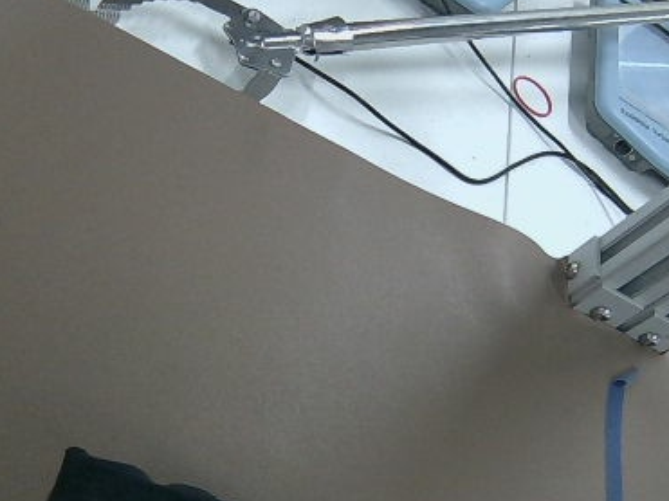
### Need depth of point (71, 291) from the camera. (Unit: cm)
29.0 cm

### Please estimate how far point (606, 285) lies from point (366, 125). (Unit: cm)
24.6 cm

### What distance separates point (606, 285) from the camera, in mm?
397 mm

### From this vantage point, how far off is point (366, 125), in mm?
592 mm

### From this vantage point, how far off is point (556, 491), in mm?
349 mm

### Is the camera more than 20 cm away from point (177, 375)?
yes

